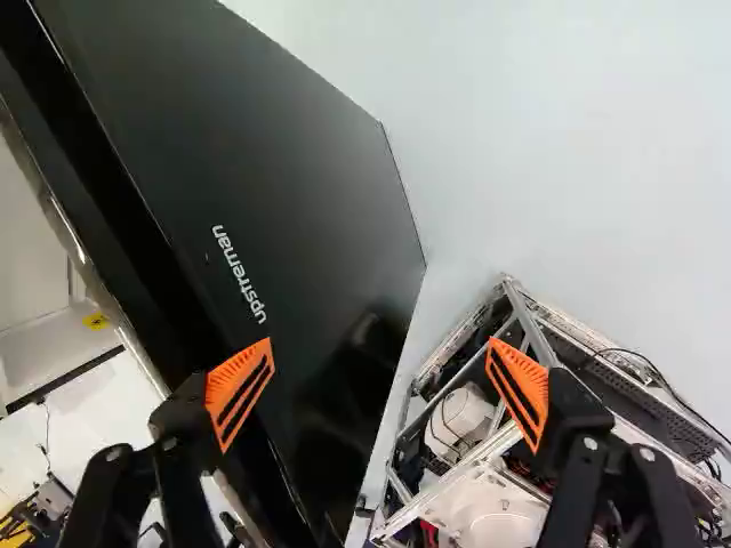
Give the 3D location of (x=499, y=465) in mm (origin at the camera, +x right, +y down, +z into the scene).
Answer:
(190, 278, 420)

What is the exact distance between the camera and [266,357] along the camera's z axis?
18.0 centimetres

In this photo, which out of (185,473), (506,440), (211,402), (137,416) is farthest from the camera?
(137,416)

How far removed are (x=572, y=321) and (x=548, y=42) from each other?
729 millimetres

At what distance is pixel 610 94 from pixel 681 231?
403 mm

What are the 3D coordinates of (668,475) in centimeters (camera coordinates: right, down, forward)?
(10.1, 6.6, 9.0)

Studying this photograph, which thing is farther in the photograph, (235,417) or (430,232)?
(430,232)

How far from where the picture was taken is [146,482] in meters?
0.102

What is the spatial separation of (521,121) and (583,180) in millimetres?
227

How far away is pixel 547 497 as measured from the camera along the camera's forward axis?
40.9cm

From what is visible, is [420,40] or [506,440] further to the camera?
[420,40]

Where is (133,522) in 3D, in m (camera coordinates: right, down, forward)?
(-0.089, 0.086, 0.095)

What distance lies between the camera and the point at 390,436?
121.1cm

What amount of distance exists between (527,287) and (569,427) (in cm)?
81.9

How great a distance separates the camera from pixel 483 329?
2.731ft

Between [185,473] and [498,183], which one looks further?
[498,183]

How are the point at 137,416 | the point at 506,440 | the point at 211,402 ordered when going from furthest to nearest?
the point at 137,416 → the point at 506,440 → the point at 211,402

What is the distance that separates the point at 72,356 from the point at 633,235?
3.871 ft

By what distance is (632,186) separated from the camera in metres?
0.696

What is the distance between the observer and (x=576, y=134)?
69.0 cm

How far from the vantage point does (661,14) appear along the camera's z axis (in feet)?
1.875

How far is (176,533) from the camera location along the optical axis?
0.250ft

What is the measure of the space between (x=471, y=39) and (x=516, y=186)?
388mm
